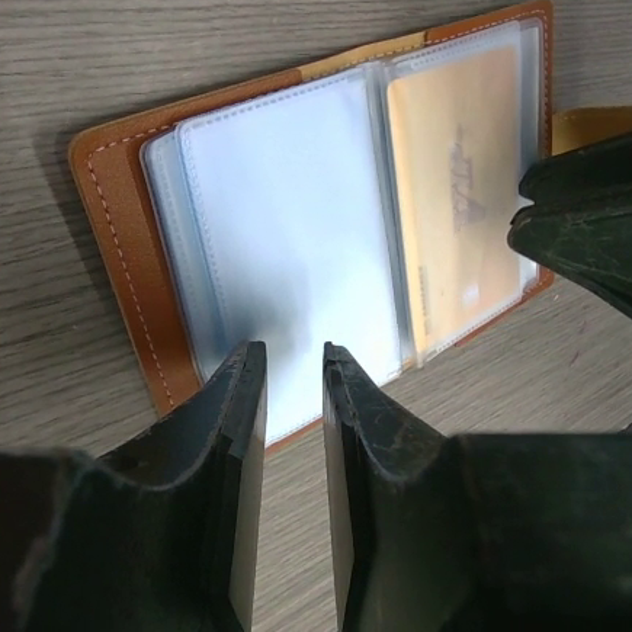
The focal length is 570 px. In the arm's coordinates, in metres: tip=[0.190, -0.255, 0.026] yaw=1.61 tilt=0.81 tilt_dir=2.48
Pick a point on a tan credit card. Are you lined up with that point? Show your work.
Tan credit card: at (454, 112)
Where the gripper would land if lowered straight down: (269, 342)
Offset right in the image ≈ 0.061 m
Offset up in the image ≈ 0.061 m
Image right, in the arm's axes = (cos(yaw), sin(yaw)) = (cos(1.61), sin(1.61)) = (-0.039, 0.999)
Image up, in the arm's axes = (-sin(yaw), cos(yaw)) = (-0.999, -0.039)
Move = offset right × image right + offset up × image up = 0.061 × (-0.039, 0.999) + 0.061 × (-0.999, -0.039) = (-0.063, 0.059) m
Target = tip + move = (0.190, -0.255) + (-0.063, 0.059) = (0.127, -0.196) m
Length of the move = √((-0.063)² + 0.059²) = 0.086 m
Lined up (within 0.02 m)? 0.086 ≥ 0.02, so no
